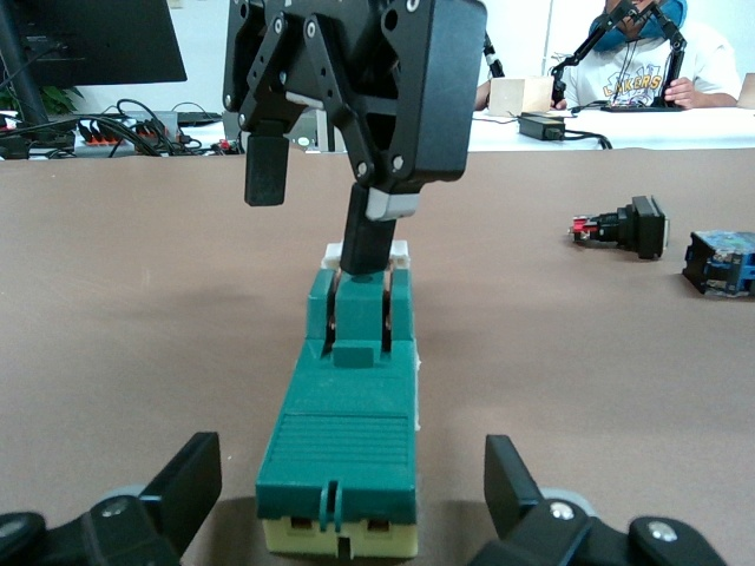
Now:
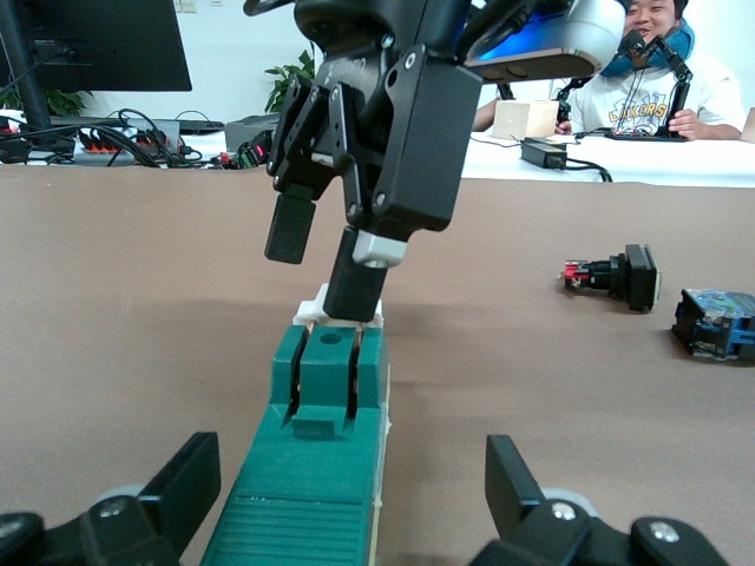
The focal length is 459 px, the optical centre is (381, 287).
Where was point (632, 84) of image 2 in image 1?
[626, 57]
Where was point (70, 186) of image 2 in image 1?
[75, 177]
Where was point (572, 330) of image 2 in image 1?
[585, 279]
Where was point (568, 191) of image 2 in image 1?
[568, 159]
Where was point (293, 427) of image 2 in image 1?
[333, 355]
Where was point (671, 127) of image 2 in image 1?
[667, 97]
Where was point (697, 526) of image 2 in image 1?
[720, 435]
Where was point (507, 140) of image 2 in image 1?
[504, 117]
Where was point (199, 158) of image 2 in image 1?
[199, 146]
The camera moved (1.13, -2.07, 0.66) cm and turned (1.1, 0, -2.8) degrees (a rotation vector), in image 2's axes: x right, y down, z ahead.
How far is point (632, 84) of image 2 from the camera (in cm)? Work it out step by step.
In image 1: (626, 57)
Lens distortion: small
Without the rotation = (626, 57) rotated by (-1.1, 0, 2.8) degrees = (634, 80)
Disparity in y = 80 - 84 = -4 px, too small to triangulate
Estimated depth: about 160.1 cm
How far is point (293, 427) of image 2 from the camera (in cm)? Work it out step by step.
In image 1: (333, 355)
Lens distortion: small
Without the rotation = (333, 355) rotated by (-1.1, 0, 2.8) degrees = (329, 362)
Disparity in y = 362 - 427 = -65 px
Pixels from centre = 362 - 287 = 75 px
Depth = (focal length * move down - pixels from centre * move ahead) / disparity = (459 * (-2.07) - 75 * 0.66) / (-65) = (-950.13 - 49.5) / (-65) = -999.63 / (-65) = 15.4 cm
